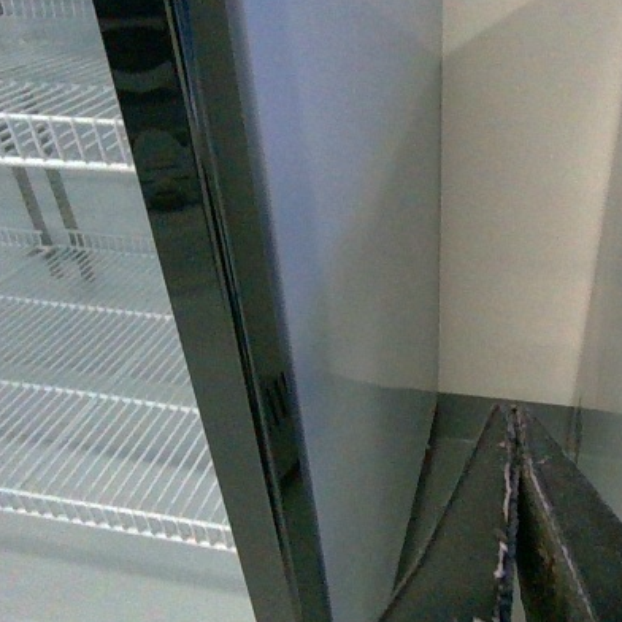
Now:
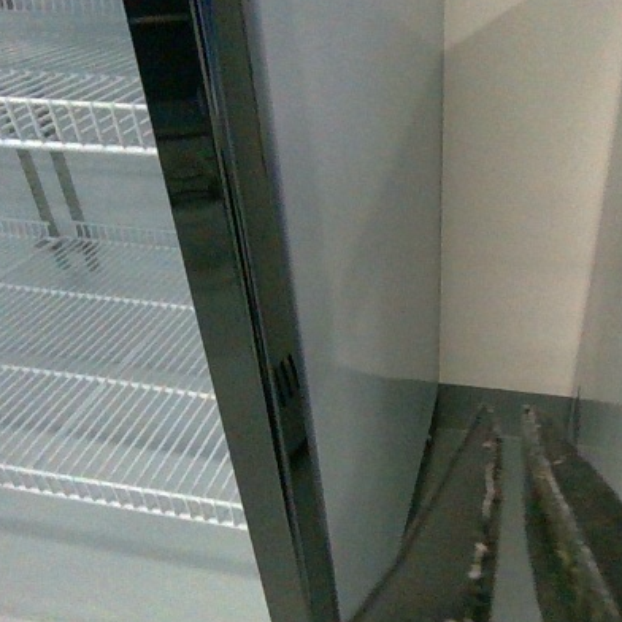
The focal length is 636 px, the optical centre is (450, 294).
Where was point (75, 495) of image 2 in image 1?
[63, 517]
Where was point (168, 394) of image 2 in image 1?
[161, 409]
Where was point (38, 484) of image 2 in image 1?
[25, 505]
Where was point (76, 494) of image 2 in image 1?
[64, 515]
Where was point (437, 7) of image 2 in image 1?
[435, 12]
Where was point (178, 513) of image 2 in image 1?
[169, 535]
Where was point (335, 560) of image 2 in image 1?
[330, 585]
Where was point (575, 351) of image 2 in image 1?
[576, 360]
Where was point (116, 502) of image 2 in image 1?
[105, 524]
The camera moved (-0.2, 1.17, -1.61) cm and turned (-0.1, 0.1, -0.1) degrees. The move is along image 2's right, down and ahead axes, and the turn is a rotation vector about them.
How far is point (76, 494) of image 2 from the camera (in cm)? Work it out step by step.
In image 1: (64, 515)
Lens distortion: small
Corrected for the turn = (64, 515) rotated by (0.1, -0.1, 0.1) degrees = (62, 513)
Disparity in y = 513 - 494 = 19 px
Pixels from centre = 513 - 294 = 219 px
Depth = (focal length × move down - pixels from centre × move ahead) / disparity = (636 × 1.17 - 219 × (-1.61)) / 19 = (744.12 - (-352.59)) / 19 = 1096.71 / 19 = 57.7 cm
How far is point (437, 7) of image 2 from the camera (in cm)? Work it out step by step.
In image 1: (435, 12)
Lens distortion: small
Corrected for the turn = (435, 12) rotated by (0.1, -0.1, 0.1) degrees = (434, 11)
Disparity in y = 11 - 7 = 4 px, too small to triangulate
Estimated depth ≈ 68.9 cm
